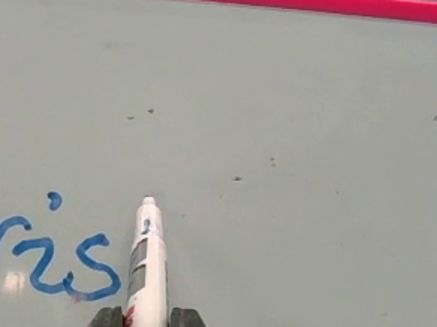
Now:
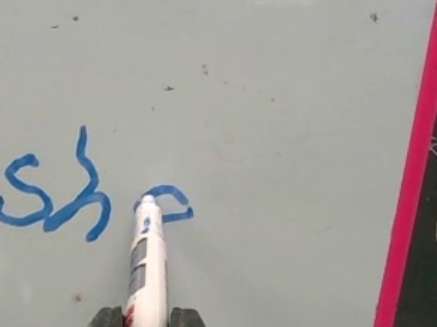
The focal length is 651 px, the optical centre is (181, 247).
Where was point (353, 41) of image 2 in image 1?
[416, 140]
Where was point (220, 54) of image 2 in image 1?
[288, 149]
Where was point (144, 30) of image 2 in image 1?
[216, 124]
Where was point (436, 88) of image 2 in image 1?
out of view
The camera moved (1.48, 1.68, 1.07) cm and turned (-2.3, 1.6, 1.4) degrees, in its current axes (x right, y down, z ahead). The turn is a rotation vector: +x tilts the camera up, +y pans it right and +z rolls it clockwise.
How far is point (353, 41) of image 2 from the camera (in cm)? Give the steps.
Same point in image 1: (416, 140)
Lens distortion: small
Corrected for the turn = (416, 140) rotated by (2.3, -1.6, -1.4) degrees = (394, 109)
Disparity in y = 109 − 41 = 68 px
Pixels from centre = 109 − 247 = -138 px
Depth = (focal length × move down − pixels from centre × move ahead) ÷ disparity = (651 × 1.68 − (-138) × 1.07) ÷ 68 = (1093.68 − (-147.66)) ÷ 68 = 1241.34 ÷ 68 = 18.3 cm
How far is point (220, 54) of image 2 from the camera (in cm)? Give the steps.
Same point in image 1: (288, 149)
Lens distortion: small
Corrected for the turn = (288, 149) rotated by (2.3, -1.6, -1.4) degrees = (267, 120)
Disparity in y = 120 − 54 = 66 px
Pixels from centre = 120 − 247 = -127 px
Depth = (focal length × move down − pixels from centre × move ahead) ÷ disparity = (651 × 1.68 − (-127) × 1.07) ÷ 66 = (1093.68 − (-135.89)) ÷ 66 = 1229.57 ÷ 66 = 18.6 cm
